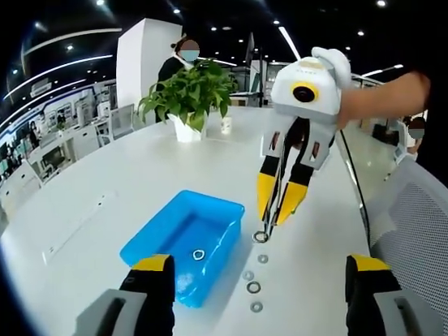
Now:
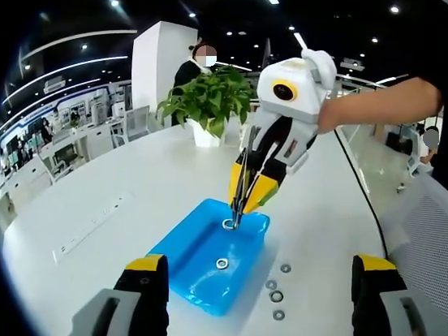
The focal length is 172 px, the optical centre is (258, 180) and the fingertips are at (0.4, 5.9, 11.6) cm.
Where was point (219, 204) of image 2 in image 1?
[196, 195]
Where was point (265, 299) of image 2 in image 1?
[242, 290]
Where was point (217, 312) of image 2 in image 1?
[194, 304]
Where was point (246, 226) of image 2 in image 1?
[222, 216]
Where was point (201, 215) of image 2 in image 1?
[178, 207]
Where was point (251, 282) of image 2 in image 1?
[227, 273]
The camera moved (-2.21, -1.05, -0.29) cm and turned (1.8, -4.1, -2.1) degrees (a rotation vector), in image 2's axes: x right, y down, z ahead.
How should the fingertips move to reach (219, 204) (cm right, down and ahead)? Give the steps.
In image 1: (196, 195)
Lens distortion: too large to triangulate
Depth: about 28.9 cm
Right of the camera: about -6.7 cm
Down from the camera: about 4.0 cm
From the fingertips = (right, down, depth) - fingertips = (-6.7, 4.0, 28.9) - (0.4, 5.9, 11.6) = (-7.1, -1.9, 17.3) cm
If I closed now, would that point be between the fingertips? no
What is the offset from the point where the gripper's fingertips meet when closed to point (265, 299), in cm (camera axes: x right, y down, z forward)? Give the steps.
In image 1: (242, 290)
Lens distortion: too large to triangulate
Depth: about 18.9 cm
Right of the camera: about 0.9 cm
Down from the camera: about 15.7 cm
From the fingertips = (right, down, depth) - fingertips = (0.9, 15.7, 18.9) - (0.4, 5.9, 11.6) = (0.5, 9.8, 7.3) cm
If I closed now, would that point be between the fingertips? no
